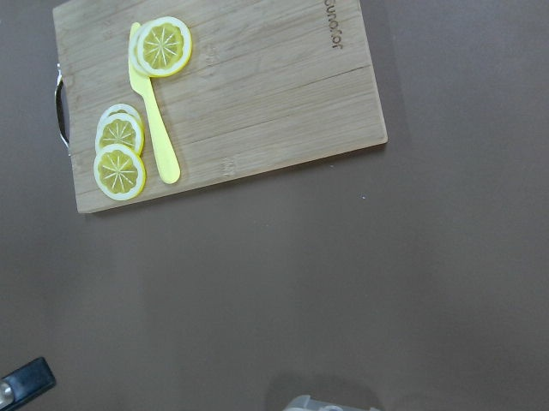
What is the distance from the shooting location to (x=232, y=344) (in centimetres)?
38.1

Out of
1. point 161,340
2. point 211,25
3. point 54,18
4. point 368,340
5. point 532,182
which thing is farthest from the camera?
point 54,18

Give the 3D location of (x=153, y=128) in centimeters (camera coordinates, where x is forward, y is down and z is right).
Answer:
(39.0, -7.5, -12.0)

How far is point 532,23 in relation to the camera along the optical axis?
1.001 ft

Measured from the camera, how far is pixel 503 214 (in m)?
0.307

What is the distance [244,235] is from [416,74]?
208 mm

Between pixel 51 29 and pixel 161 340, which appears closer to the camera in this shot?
pixel 161 340

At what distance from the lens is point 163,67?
38.5 cm

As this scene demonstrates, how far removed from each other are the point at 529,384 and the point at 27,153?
1.846 ft

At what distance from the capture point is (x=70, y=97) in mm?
438

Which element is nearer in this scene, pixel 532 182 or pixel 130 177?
pixel 532 182

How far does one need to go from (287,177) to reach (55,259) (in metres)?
0.297

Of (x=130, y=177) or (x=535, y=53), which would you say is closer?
(x=535, y=53)

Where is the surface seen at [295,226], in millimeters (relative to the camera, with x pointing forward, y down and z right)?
(363, 20, 18)

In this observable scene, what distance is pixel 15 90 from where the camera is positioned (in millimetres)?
493

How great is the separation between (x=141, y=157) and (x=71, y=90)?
0.411ft

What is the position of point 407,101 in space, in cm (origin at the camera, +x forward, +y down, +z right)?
(33.3, -8.7, 11.0)

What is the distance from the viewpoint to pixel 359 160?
0.345m

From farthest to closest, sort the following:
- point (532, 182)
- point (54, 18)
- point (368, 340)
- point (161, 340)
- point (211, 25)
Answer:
point (54, 18) → point (161, 340) → point (211, 25) → point (368, 340) → point (532, 182)

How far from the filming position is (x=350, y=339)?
0.343 m

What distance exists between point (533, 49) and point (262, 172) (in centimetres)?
23.8

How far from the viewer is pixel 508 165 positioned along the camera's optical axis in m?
0.307

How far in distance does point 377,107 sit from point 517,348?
0.215 meters
